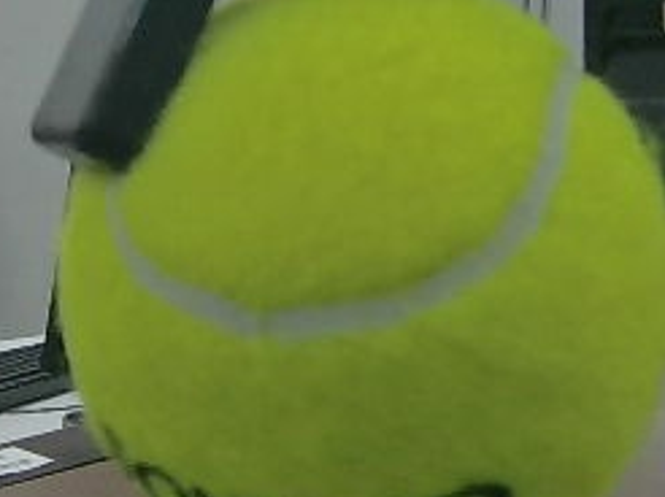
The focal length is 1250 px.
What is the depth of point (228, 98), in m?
0.125
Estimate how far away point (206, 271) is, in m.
0.127
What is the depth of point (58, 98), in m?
0.134
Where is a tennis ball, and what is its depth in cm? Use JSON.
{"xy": [368, 301], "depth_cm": 12.4}
